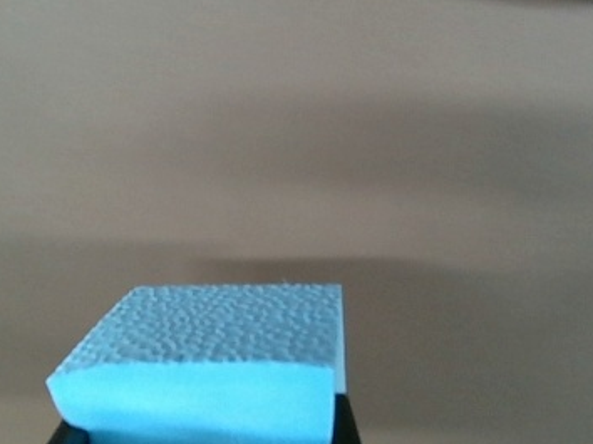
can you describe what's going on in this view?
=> a bright blue block with a bumpy top sits at the bottom of the view, with bits of black showing beside it. behind it is a plain, blurry grey-brown surface with soft shadows across it. not much else can be made out.
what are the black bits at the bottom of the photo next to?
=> they're next to the lower edges of the blue, foam-like block.
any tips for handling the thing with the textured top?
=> grip it gently so it doesn't get squashed
Say whether the blue block at (208, 429) sits closer to the lens than the surface at (196, 149) does. Answer yes or no.
=> yes
Could you estimate how far the surface at (464, 32) is from the camera?
=> around 217 mm
Say the depth of the surface at (330, 406).
=> around 132 mm
